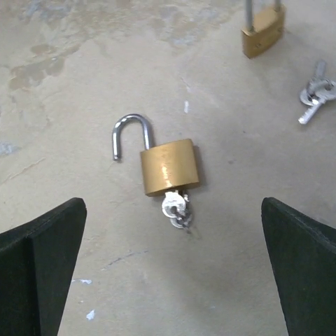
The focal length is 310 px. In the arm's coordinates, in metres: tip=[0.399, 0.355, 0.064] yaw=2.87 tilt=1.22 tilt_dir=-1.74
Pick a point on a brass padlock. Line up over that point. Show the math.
Brass padlock: pixel (170, 166)
Spot straight below the gripper: (195, 220)
Offset right in the image: about -0.012 m
Offset up in the image: about 0.032 m
Image right, in the arm's axes = (cos(yaw), sin(yaw)) = (cos(2.87), sin(2.87)) = (-0.963, 0.268)
Image up, in the arm's axes = (-sin(yaw), cos(yaw)) = (-0.268, -0.963)
Move = offset right * image right + offset up * image up = -0.012 * (-0.963, 0.268) + 0.032 * (-0.268, -0.963) = (0.003, -0.034) m
Target = tip + move = (0.399, 0.355) + (0.003, -0.034) = (0.402, 0.321) m
Length of the move = sqrt(0.003^2 + (-0.034)^2) = 0.034 m
Lined up to begin with (within 0.02 m)? 0.034 >= 0.02, so no
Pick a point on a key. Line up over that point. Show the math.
Key: pixel (178, 208)
Spot straight below the gripper: (195, 220)
Offset right in the image: about -0.010 m
Offset up in the image: about 0.007 m
Image right, in the arm's axes = (cos(yaw), sin(yaw)) = (cos(2.87), sin(2.87)) = (-0.963, 0.268)
Image up, in the arm's axes = (-sin(yaw), cos(yaw)) = (-0.268, -0.963)
Move = offset right * image right + offset up * image up = -0.010 * (-0.963, 0.268) + 0.007 * (-0.268, -0.963) = (0.008, -0.009) m
Target = tip + move = (0.399, 0.355) + (0.008, -0.009) = (0.407, 0.346) m
Length of the move = sqrt(0.008^2 + (-0.009)^2) = 0.012 m
Lined up to begin with (within 0.02 m)? 0.012 < 0.02, so yes
